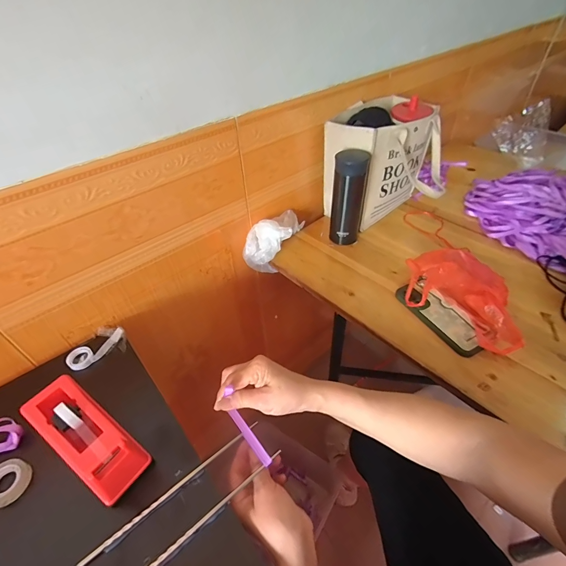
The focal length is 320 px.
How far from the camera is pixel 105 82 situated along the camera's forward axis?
0.408m

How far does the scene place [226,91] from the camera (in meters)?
0.563

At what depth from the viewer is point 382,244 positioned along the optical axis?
73.7 centimetres

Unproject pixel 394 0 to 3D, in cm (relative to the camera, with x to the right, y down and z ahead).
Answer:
(32.3, -82.1, 93.7)

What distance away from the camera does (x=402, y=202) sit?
2.772 ft

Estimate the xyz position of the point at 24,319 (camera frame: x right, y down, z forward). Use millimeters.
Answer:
(-390, 55, 485)

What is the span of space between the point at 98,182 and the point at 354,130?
18.44 inches

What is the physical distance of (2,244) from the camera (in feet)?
1.371

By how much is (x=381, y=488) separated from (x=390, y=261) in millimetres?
455

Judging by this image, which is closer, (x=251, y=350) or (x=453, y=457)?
(x=453, y=457)

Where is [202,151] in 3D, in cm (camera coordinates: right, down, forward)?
(-13.7, -22.2, 54.5)

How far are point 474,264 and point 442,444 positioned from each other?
0.399 m

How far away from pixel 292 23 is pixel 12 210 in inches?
27.12

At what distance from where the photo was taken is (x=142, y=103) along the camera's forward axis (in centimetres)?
45.0

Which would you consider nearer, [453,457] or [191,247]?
[453,457]

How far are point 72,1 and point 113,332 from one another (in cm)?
43.3

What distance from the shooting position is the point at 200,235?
628 millimetres

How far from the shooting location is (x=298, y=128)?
2.205ft

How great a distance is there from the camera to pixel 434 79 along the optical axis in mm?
1238

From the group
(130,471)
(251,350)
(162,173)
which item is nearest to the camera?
(130,471)

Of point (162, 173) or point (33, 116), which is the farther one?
point (162, 173)

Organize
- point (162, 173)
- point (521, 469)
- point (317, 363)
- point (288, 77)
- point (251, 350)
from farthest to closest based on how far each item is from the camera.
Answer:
1. point (317, 363)
2. point (251, 350)
3. point (288, 77)
4. point (162, 173)
5. point (521, 469)

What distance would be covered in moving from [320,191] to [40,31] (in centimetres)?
57.4
